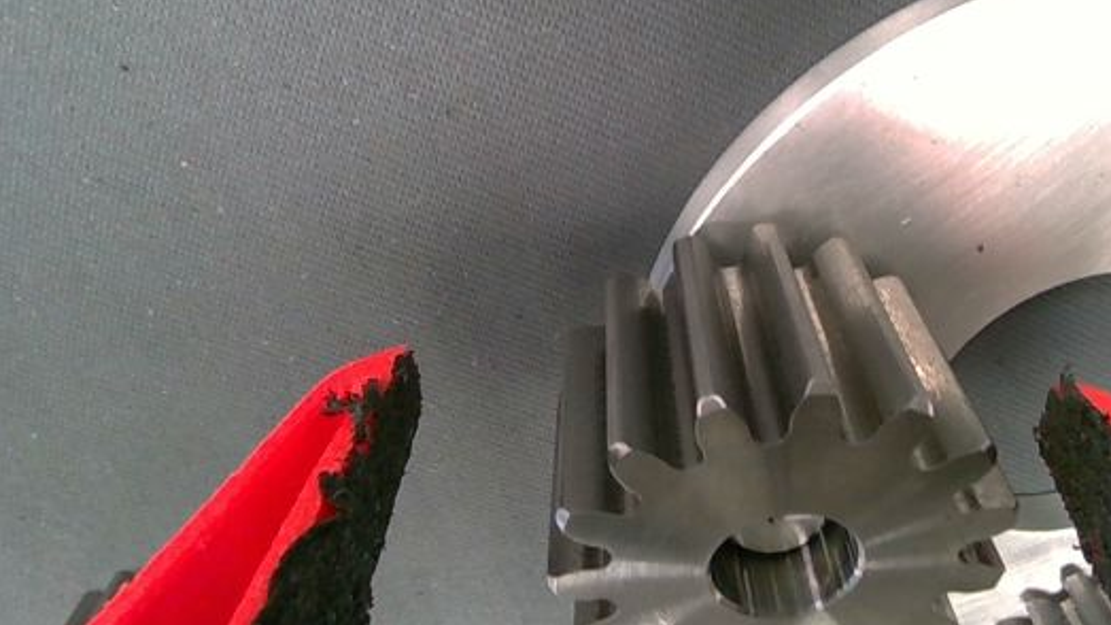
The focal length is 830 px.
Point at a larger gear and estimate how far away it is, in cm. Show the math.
Pixel: (780, 496)
Endpoints: (550, 585), (948, 361)
Apparent span = √((948 − 550)² + (585 − 361)²) = 457 px
Actual span ≈ 4.7 cm
Depth = focal length × actual span / apparent span = 830 × 4.7 / 457 = 8.5 cm
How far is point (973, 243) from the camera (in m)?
0.108
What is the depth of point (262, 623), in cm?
6.2
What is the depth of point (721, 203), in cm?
10.2
